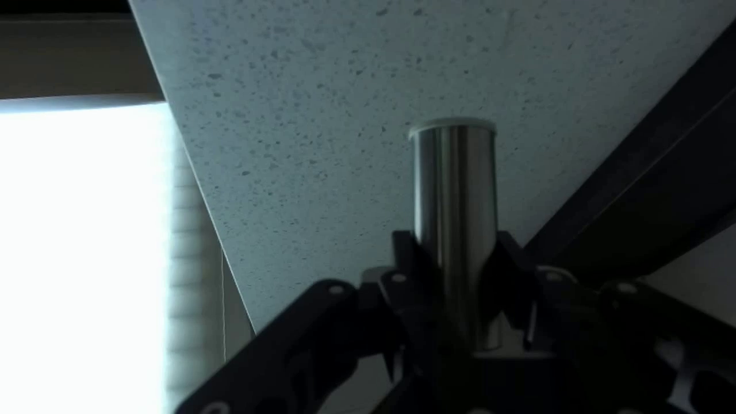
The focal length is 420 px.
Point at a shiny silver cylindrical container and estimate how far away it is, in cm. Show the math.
Pixel: (453, 140)
Opposite edges: (415, 234), (496, 233)
Apparent span = sqrt((496 - 415)**2 + (234 - 233)**2) = 81 px
Physical span ~ 2.9 cm
Distance from the camera = focal length * physical span / apparent span = 420 * 2.9 / 81 = 15.0 cm
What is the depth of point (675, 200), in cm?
36.8
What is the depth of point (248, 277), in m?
0.39
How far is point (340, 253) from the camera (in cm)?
38.7
